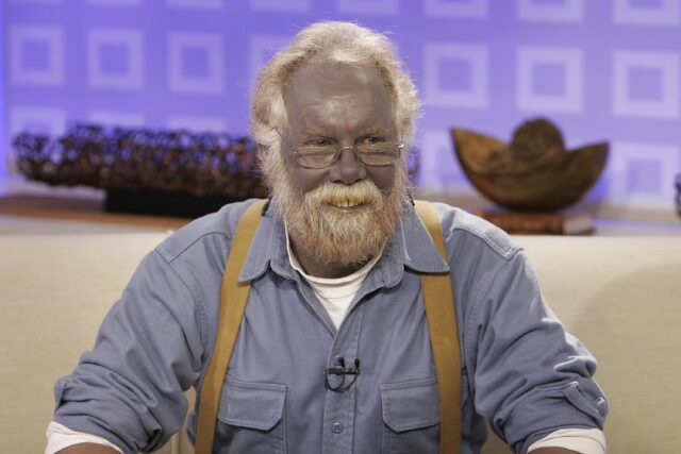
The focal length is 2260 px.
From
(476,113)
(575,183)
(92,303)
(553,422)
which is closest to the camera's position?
(553,422)

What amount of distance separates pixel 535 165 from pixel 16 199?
9.85 ft

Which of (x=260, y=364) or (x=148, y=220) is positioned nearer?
(x=260, y=364)

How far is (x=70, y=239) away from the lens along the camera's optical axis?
5.25 m

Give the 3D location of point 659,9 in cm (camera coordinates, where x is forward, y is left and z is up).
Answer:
(877, -124, 85)

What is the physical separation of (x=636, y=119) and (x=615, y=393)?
410 centimetres

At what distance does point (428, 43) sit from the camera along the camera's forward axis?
9.44m

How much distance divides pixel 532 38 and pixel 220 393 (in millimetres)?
4968

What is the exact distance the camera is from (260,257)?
4.49 metres

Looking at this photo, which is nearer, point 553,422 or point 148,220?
point 553,422

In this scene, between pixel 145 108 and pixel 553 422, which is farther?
pixel 145 108

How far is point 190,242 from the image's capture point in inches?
177

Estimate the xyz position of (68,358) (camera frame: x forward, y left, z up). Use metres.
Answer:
(4.97, 0.60, -0.29)

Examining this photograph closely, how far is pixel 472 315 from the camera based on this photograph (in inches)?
173

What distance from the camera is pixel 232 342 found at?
14.3 ft

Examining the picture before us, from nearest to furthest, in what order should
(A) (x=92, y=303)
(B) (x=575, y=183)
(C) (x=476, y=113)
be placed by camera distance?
1. (A) (x=92, y=303)
2. (B) (x=575, y=183)
3. (C) (x=476, y=113)

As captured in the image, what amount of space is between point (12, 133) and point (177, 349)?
655 cm

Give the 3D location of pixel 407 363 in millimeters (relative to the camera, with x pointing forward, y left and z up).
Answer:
(4332, -128, -262)

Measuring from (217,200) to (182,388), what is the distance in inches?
151

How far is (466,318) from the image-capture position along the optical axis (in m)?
4.40

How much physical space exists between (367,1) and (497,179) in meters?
2.00

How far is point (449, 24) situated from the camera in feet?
30.7

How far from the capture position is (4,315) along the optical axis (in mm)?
4941
